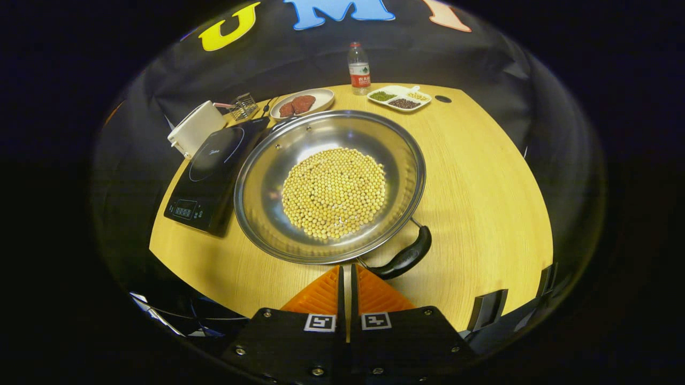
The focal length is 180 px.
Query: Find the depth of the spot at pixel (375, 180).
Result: Approximately 0.249 metres
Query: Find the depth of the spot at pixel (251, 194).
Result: Approximately 0.228 metres
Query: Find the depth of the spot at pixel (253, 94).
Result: Approximately 0.523 metres
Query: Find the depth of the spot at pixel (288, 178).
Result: Approximately 0.278 metres
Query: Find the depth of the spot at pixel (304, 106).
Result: Approximately 0.420 metres
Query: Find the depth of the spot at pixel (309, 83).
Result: Approximately 0.525 metres
